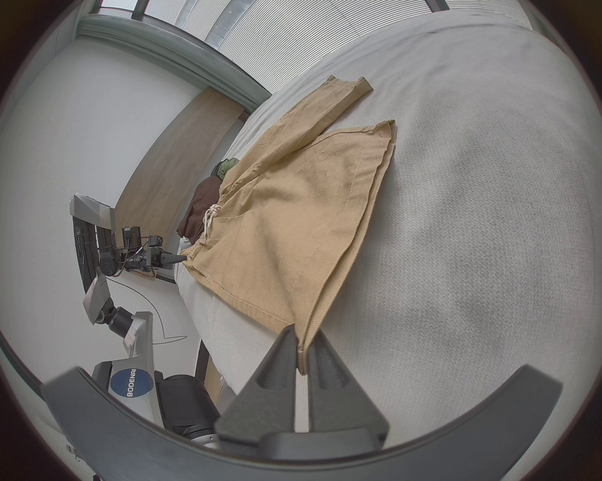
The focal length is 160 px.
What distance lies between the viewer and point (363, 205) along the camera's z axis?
11.0 centimetres

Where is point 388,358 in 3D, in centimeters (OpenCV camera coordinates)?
(5.6, 7.5, 8.0)

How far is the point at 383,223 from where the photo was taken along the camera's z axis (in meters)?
0.117

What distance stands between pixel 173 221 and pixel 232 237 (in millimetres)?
890

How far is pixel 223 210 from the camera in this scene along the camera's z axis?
336 millimetres

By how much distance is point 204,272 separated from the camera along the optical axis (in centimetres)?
28.8

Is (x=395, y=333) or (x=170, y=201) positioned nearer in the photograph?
(x=395, y=333)

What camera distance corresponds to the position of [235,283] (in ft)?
0.666

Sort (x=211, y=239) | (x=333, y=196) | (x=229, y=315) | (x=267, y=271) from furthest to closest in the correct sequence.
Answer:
(x=211, y=239) → (x=229, y=315) → (x=267, y=271) → (x=333, y=196)

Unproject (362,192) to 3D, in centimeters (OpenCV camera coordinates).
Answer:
(4.8, -3.7, 11.7)

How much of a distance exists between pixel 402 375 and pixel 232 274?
8.59 inches

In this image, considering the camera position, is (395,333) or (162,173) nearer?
(395,333)

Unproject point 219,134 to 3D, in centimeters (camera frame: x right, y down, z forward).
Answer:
(-62.1, -81.3, 102.3)

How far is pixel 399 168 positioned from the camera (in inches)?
4.74

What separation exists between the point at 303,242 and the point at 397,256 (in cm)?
7.6

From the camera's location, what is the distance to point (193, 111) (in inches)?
34.45

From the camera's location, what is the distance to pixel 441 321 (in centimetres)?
6.9

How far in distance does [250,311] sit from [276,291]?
0.154ft

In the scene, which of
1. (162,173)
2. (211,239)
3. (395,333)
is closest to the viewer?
(395,333)

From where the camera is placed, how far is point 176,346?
2.762 feet

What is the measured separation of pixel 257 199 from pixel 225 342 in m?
0.229

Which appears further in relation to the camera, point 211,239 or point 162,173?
point 162,173

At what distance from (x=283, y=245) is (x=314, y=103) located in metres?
0.279
